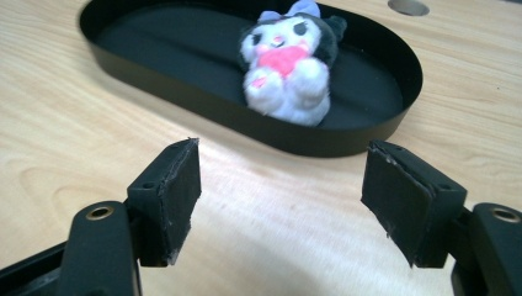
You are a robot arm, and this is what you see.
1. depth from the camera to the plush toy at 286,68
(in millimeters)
Somewhere near 156 mm.
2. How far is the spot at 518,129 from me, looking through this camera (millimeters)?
Depth: 204 mm.
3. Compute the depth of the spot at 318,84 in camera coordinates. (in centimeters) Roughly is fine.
Roughly 15 cm.
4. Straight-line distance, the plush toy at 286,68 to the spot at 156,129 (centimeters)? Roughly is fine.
They're about 10 cm apart.
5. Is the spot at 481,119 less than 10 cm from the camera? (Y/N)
N
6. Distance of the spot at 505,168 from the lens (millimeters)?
Around 180 mm.
